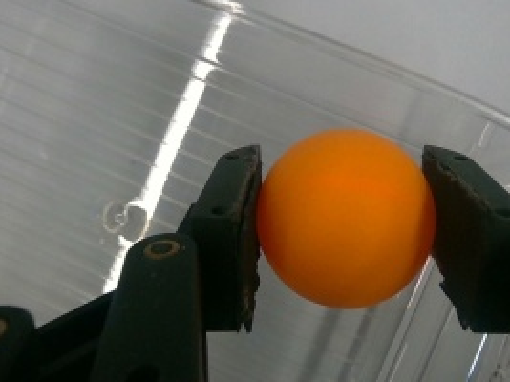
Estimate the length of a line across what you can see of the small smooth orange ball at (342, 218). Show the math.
Actual size ~ 3.3 cm
Opposite edges: (258, 218), (434, 218)
Size in pixels = 434 - 258 = 176 px
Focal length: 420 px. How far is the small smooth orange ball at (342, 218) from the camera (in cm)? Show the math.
Depth = focal length * actual size / size in pixels = 420 * 3.3 / 176 = 7.9 cm
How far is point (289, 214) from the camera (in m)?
0.07
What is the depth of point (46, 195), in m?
0.18
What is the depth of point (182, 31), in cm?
18.4
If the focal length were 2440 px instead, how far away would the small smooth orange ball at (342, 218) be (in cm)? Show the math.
Depth = focal length * actual size / size in pixels = 2440 * 3.3 / 176 = 45.8 cm
